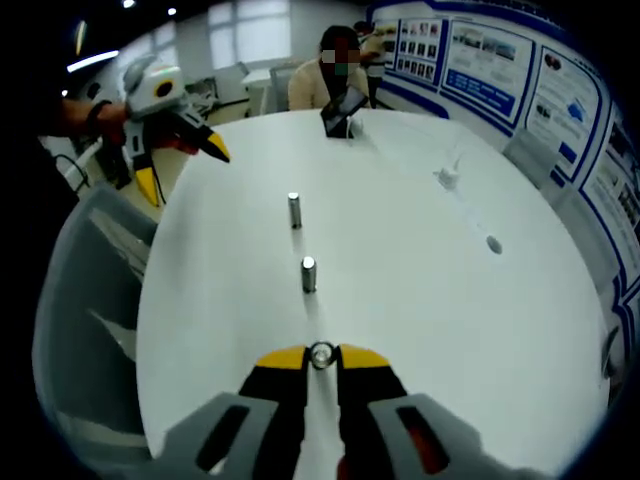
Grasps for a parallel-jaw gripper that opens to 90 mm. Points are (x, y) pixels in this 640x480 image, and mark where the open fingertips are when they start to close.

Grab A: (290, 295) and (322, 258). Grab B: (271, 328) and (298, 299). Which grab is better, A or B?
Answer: A

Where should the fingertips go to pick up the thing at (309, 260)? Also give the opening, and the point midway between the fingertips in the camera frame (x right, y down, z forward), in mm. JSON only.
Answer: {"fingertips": [[292, 279], [326, 276]], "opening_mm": 36, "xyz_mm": [-15, 33, 223]}

